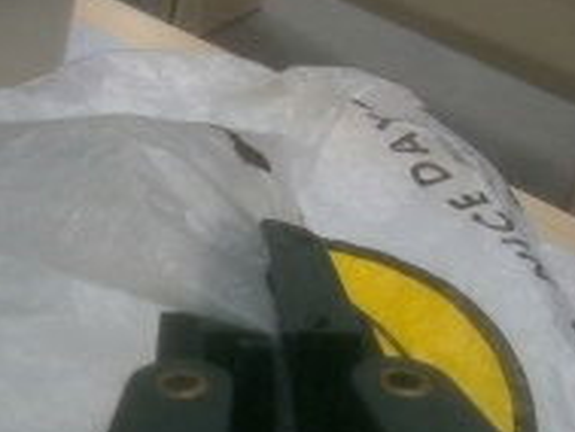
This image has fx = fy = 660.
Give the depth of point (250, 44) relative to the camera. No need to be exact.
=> Maybe 82 inches.
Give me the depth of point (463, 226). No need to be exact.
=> About 10 inches from the camera.
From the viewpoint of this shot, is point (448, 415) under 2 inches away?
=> Nope
